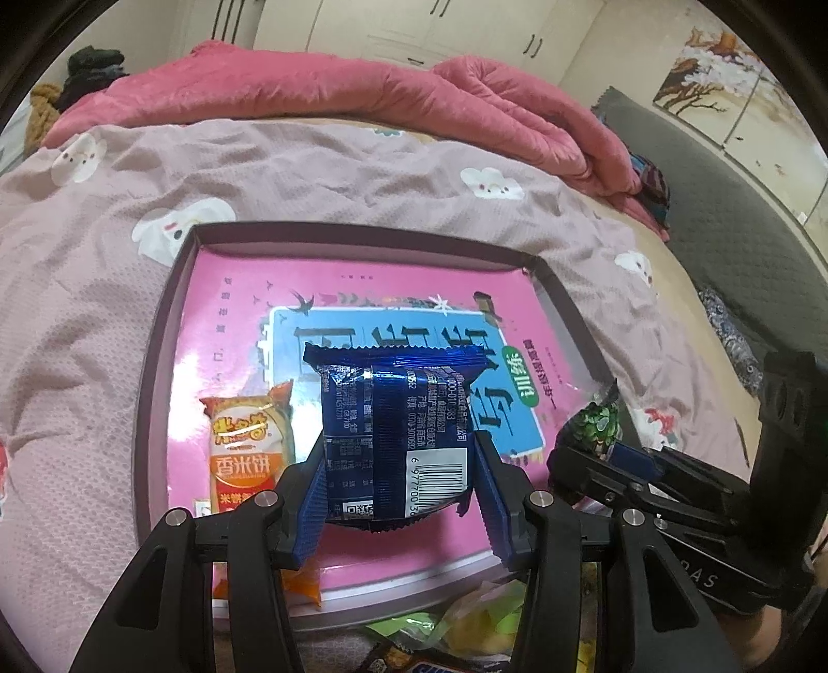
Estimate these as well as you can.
If you stretched a string from the orange cracker pack at [251, 435] straight to the pink quilt at [487, 103], how long would it be, in cm? Straight line: 76.5 cm.
Hey, how wide's the blue packet at [398, 430], in cm? That'd be about 5.0 cm.
